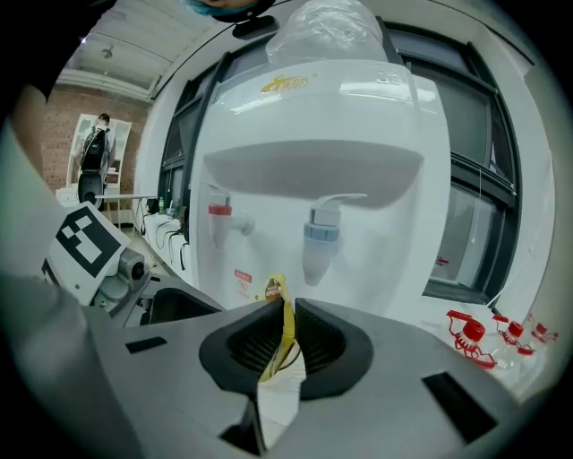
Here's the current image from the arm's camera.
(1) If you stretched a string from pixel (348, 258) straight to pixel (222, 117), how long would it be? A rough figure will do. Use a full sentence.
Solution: The real-world distance between pixel (348, 258) and pixel (222, 117) is approximately 243 mm.
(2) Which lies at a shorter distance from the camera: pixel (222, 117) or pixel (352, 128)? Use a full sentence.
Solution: Looking at pixel (222, 117) and pixel (352, 128), the camera sits closer to pixel (352, 128).
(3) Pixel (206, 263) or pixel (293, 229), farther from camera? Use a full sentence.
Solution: Between pixel (206, 263) and pixel (293, 229), the more distant from the lens is pixel (206, 263).
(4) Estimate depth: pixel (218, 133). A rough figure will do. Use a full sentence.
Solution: The depth of pixel (218, 133) is 151 mm.
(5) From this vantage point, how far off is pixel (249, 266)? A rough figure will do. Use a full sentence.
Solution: In camera coordinates, pixel (249, 266) has a depth of 196 mm.
